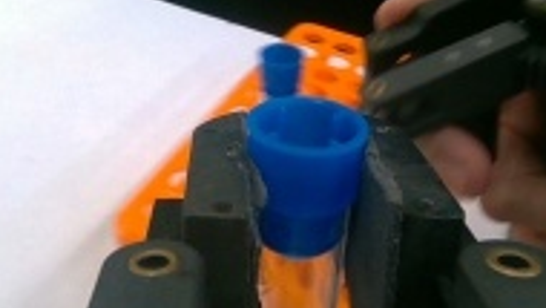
<question>How much is the distance from the blue-capped tube near (308, 191) to the spot at (113, 24)?
A: 44.3 cm B: 29.8 cm</question>
<answer>A</answer>
<question>distance from camera to the spot at (495, 44)?
A: 10.5 cm B: 6.3 cm C: 17.4 cm D: 3.8 cm</question>
<answer>C</answer>
<question>Could you estimate how far the blue-capped tube near (308, 191) is from the camera?
A: 15.0 cm B: 9.3 cm</question>
<answer>B</answer>
<question>does the camera sit more than 70 cm from the spot at (357, 1)
A: Yes B: No</question>
<answer>A</answer>
<question>In this picture, how far from the camera is the spot at (113, 24)?
A: 24.0 cm B: 50.0 cm</question>
<answer>B</answer>
<question>Please determine how far apart the spot at (357, 1) and the spot at (303, 260) are.
A: 101.6 cm B: 428.4 cm C: 208.6 cm</question>
<answer>A</answer>
<question>Of the spot at (165, 21) and the spot at (53, 286), is the latter farther from the camera?
A: No B: Yes</question>
<answer>A</answer>
